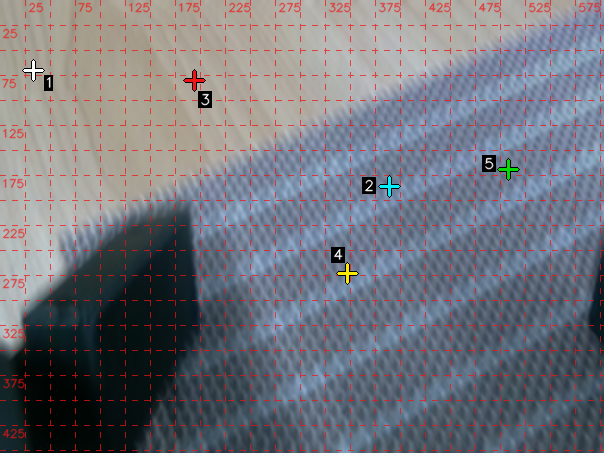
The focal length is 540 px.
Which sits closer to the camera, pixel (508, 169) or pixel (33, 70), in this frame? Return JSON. {"estimate": "pixel (508, 169)"}
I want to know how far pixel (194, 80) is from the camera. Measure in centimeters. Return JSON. {"estimate_cm": 13.4}
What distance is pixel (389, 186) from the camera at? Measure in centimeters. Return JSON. {"estimate_cm": 11.6}
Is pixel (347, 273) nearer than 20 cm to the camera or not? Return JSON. {"estimate": true}
